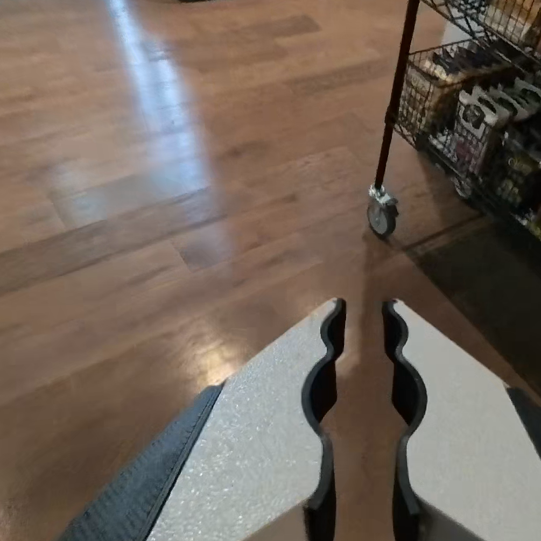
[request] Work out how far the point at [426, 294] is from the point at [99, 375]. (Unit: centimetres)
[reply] Roughly 98.2 cm.
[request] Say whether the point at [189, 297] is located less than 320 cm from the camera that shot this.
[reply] Yes
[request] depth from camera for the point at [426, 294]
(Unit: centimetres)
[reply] Close to 136.8 cm.
